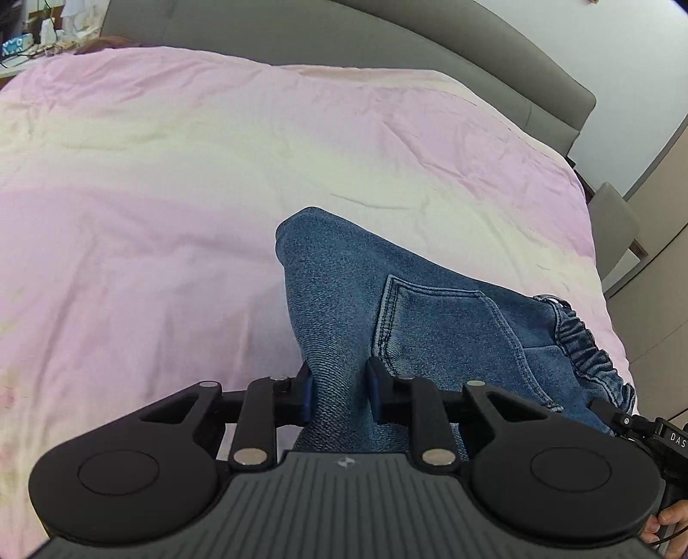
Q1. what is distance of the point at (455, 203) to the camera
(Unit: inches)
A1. 22.6 in

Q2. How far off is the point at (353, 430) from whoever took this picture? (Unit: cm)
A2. 11.6 cm

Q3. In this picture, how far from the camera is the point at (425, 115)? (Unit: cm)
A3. 69.4 cm

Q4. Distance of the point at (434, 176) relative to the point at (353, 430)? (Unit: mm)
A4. 595 mm

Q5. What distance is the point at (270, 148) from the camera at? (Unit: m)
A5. 0.447 m

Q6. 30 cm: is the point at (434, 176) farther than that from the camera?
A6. Yep

